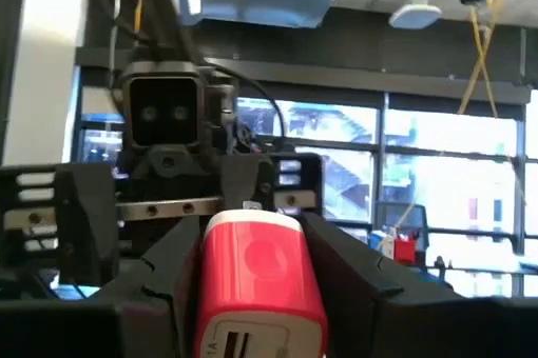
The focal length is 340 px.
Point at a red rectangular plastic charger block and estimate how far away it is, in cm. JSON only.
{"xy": [262, 319], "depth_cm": 7.3}
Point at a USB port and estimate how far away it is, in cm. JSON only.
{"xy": [238, 338], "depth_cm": 7.4}
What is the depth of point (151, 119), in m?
0.203
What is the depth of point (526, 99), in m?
3.387
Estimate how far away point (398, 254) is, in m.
2.208
